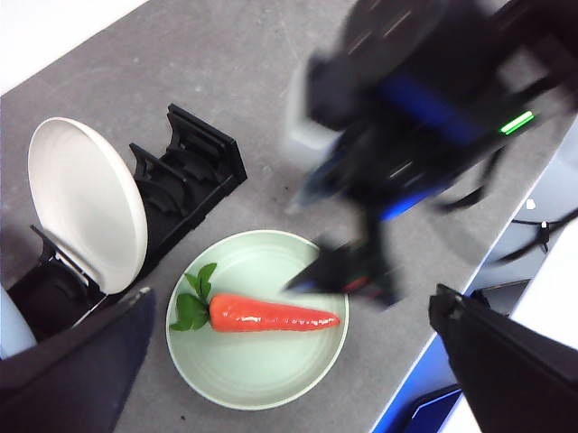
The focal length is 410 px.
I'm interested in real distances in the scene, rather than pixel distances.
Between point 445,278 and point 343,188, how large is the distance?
0.279 meters

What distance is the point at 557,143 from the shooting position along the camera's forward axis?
1.829 ft

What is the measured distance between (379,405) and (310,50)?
556 mm

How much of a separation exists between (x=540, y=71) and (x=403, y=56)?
0.074 metres

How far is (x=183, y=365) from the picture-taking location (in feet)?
1.396

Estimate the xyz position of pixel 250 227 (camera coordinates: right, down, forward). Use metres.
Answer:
(-0.058, 0.014, 0.531)

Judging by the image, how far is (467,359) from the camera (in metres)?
0.111

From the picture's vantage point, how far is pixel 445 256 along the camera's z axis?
1.601ft

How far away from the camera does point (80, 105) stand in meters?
0.670

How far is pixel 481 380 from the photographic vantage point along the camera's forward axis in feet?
0.344

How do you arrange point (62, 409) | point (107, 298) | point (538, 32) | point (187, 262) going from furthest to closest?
point (187, 262) > point (107, 298) > point (538, 32) > point (62, 409)

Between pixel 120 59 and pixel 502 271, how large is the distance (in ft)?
3.768

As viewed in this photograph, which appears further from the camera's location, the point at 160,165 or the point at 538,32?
the point at 160,165

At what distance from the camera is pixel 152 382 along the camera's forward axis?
0.442 metres

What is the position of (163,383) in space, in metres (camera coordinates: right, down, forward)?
(-0.142, 0.179, 0.440)

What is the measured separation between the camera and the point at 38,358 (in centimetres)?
8.5

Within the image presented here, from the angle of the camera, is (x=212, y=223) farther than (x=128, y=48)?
No
